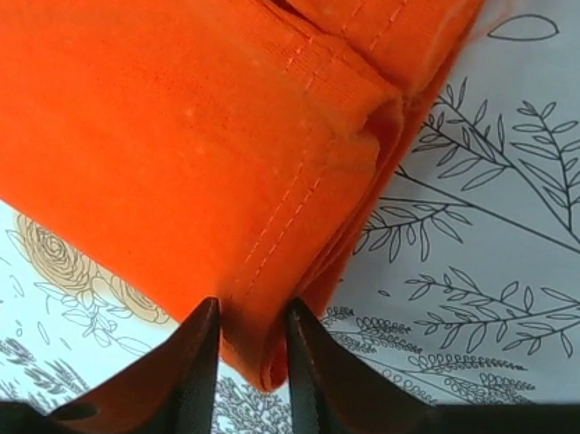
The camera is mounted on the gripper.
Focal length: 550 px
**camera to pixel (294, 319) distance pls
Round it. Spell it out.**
Twelve centimetres

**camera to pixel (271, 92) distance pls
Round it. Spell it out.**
Thirteen centimetres

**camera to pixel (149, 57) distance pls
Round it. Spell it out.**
Fourteen centimetres

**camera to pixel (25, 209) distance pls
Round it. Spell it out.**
Nineteen centimetres

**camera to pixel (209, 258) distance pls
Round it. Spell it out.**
Fifteen centimetres

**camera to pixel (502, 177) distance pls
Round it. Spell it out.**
Twelve centimetres

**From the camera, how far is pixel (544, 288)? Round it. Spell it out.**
Twelve centimetres

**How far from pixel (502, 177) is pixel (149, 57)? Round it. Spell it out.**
Nine centimetres

